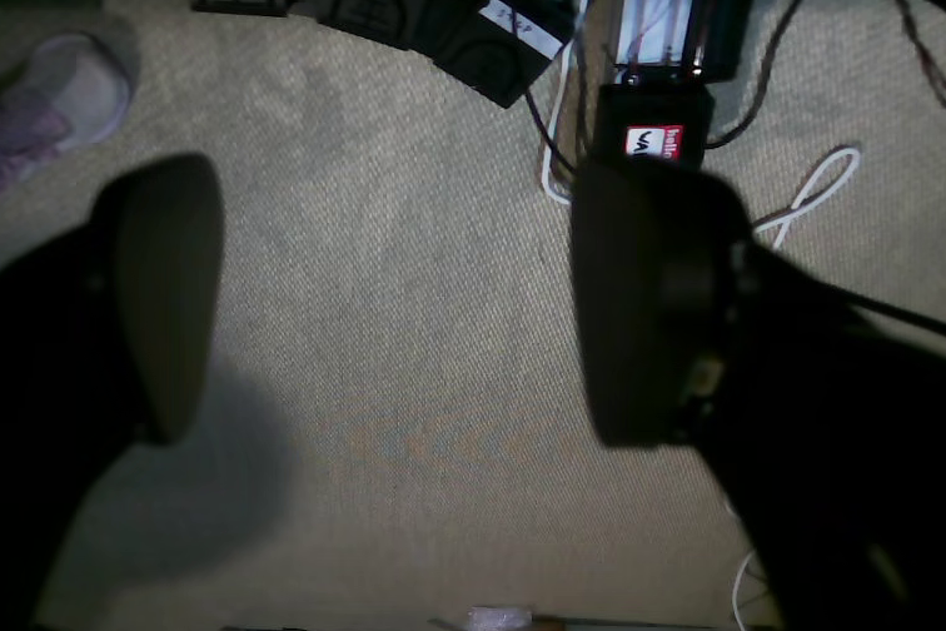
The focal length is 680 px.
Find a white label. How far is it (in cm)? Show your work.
Position in the image: (493, 11)
Endpoints: (487, 5), (557, 51)
Size in pixels = √((557 − 487)² + (51 − 5)²) = 84 px
Actual size ≈ 8.1 cm
Depth = focal length × actual size ÷ size in pixels = 680 × 8.1 ÷ 84 = 65.6 cm
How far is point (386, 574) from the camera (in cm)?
125.0
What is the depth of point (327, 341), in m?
0.923
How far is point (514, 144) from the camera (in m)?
0.736
